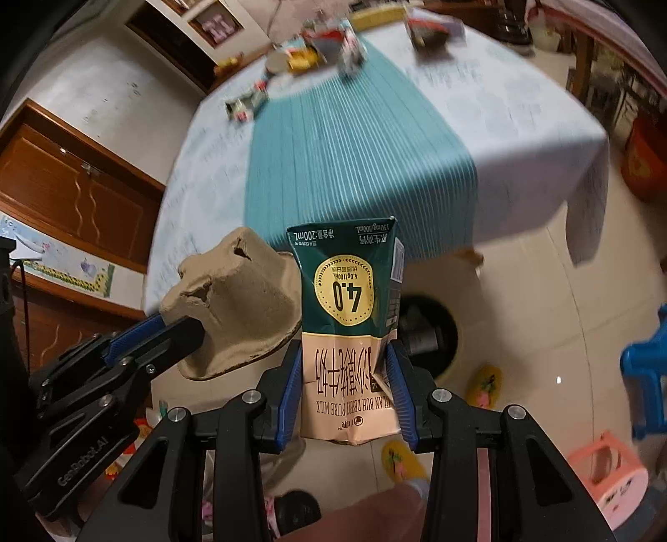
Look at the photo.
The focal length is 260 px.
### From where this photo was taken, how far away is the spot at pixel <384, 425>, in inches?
3.8 in

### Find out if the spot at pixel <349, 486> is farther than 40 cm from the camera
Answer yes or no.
yes

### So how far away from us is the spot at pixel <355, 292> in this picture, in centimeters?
10.6 cm

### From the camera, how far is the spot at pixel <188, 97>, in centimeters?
236.9 cm

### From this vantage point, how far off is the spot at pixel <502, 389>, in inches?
25.8 in

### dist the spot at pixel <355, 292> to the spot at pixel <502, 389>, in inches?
32.5 in

